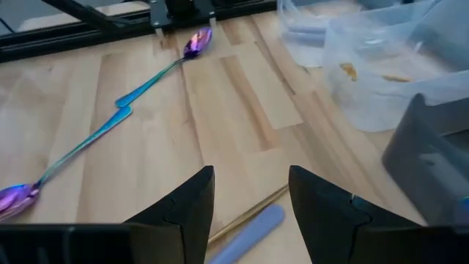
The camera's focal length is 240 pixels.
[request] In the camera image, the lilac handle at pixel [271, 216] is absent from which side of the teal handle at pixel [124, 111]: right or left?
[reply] Left.
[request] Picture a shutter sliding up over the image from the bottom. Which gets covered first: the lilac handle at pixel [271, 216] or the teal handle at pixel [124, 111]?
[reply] The lilac handle.
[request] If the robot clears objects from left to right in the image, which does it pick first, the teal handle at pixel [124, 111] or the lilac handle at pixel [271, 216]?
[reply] The teal handle.
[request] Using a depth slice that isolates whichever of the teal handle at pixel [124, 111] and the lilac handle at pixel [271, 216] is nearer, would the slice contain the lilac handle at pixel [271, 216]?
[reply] Yes.
